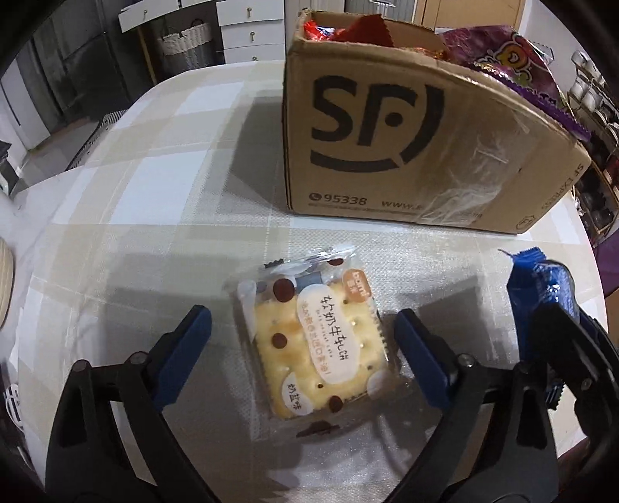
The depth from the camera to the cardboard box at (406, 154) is 10 cm.
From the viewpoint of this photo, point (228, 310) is 13 cm away.
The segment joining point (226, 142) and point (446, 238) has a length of 20 cm.
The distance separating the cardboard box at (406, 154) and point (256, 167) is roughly 12 cm.
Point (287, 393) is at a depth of 9 cm.
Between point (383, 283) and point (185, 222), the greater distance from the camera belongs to point (185, 222).
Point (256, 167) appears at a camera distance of 18 cm.
